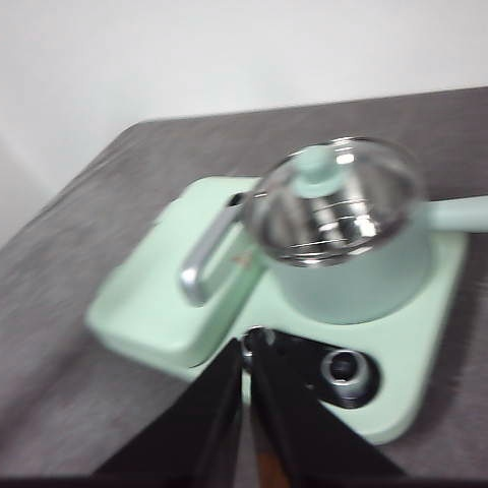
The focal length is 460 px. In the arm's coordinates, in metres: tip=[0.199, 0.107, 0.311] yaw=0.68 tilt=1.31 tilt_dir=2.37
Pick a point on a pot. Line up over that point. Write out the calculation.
Pot: pixel (348, 264)
Where the gripper would land: below the picture
Error right in the picture ~ 0.020 m
Error up in the picture ~ 0.190 m
Picture right, in the arm's axes = (cos(yaw), sin(yaw)) = (cos(0.68), sin(0.68)) = (0.778, 0.629)
Picture up, in the arm's axes = (-sin(yaw), cos(yaw)) = (-0.629, 0.778)
Move = error right * picture right + error up * picture up = 0.020 * (0.778, 0.629) + 0.190 * (-0.629, 0.778) = (-0.104, 0.160) m
New position = tip + move = (0.199, 0.107) + (-0.104, 0.160) = (0.095, 0.267) m
Distance to move = sqrt((-0.104)**2 + 0.160**2) = 0.191 m
Lined up to begin with (within 0.02 m)? 0.191 >= 0.02, so no
